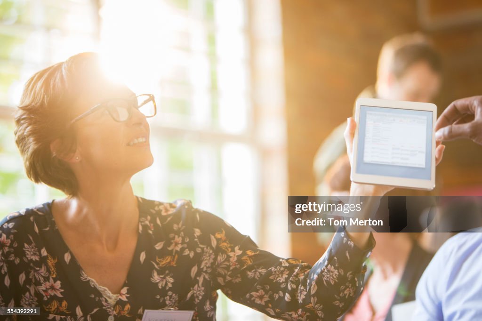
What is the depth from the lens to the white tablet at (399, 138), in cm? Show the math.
Edge pixels: (393, 100), (393, 186)
Physical span across the line of sight ~ 14.2 cm
Span in pixels = 186 - 100 = 86 px
Focal length ~ 1110 px
Distance from the camera = focal length * physical span / span in pixels = 1110 * 14.2 / 86 = 183.3 cm
